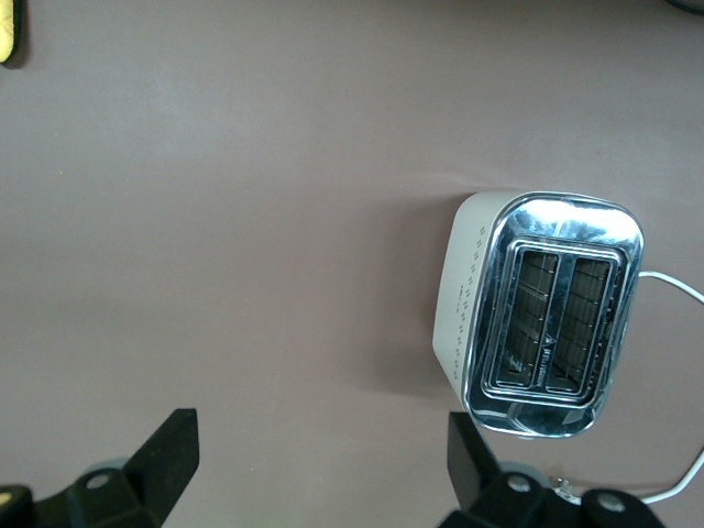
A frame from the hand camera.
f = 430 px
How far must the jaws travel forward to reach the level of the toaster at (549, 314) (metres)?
0.251 metres.
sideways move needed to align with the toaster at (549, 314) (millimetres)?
Right: 205 millimetres.
